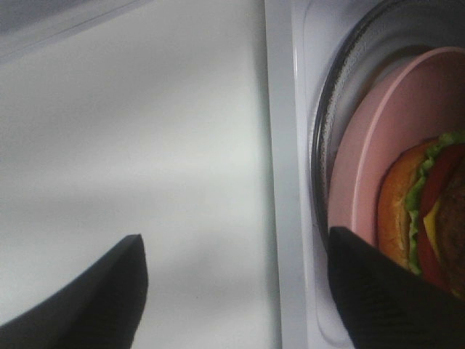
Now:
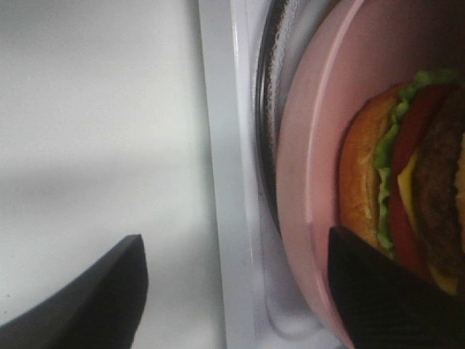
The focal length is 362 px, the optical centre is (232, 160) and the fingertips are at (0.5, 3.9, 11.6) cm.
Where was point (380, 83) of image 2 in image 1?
[414, 137]
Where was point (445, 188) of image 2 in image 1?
[461, 230]
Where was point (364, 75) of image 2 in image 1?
[400, 133]
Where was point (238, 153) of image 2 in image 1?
[297, 194]
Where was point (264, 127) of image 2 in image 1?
[318, 175]
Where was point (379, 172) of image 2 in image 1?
[409, 214]
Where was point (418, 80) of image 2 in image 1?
[442, 140]
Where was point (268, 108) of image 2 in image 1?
[321, 161]
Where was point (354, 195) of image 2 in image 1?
[389, 231]
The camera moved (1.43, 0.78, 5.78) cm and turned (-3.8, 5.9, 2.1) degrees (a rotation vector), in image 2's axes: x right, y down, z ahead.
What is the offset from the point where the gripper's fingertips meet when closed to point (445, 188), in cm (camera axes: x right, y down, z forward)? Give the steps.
Same point in image 1: (461, 230)
Lens distortion: small
With the camera's turn undone = (461, 230) rotated by (3.8, -5.9, -2.1) degrees = (412, 195)
Parallax in x = 412 - 445 = -33 px
Pixels from centre = 412 - 232 = 180 px
Depth = (focal length * move right - pixels from centre * move ahead) / parallax = (362 * 1.43 - 180 * 5.78) / (-33) = (517.66 - 1040.4) / (-33) = -522.74 / (-33) = 15.8 cm
Right of the camera = (x - centre x) * depth / focal length = (445 - 232) * 15.8 / 362 = 9.3 cm
Down from the camera = (y - centre y) * depth / focal length = (188 - 160) * 15.8 / 362 = 1.2 cm
Offset = (right, down, depth) - fingertips = (9.3, 1.2, 15.8) - (0.5, 3.9, 11.6) = (8.8, -2.7, 4.2) cm
Is that point where the fingertips would close? no
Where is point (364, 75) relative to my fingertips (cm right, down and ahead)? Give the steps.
Same point in image 1: (400, 133)
Lens distortion: small
With the camera's turn undone = (400, 133) rotated by (3.8, -5.9, -2.1) degrees = (356, 105)
Parallax in y = 105 - 75 = 30 px
Pixels from centre = 105 - 160 = -55 px
Depth = (focal length * move down - pixels from centre * move ahead) / parallax = (362 * 0.78 - (-55) * 5.78) / 30 = (282.36 - (-317.9)) / 30 = 600.26 / 30 = 20.0 cm
Right of the camera = (x - centre x) * depth / focal length = (364 - 232) * 20.0 / 362 = 7.3 cm
Down from the camera = (y - centre y) * depth / focal length = (75 - 160) * 20.0 / 362 = -4.7 cm
Offset = (right, down, depth) - fingertips = (7.3, -4.7, 20.0) - (0.5, 3.9, 11.6) = (6.8, -8.6, 8.4) cm
Is that point where the fingertips would close? no
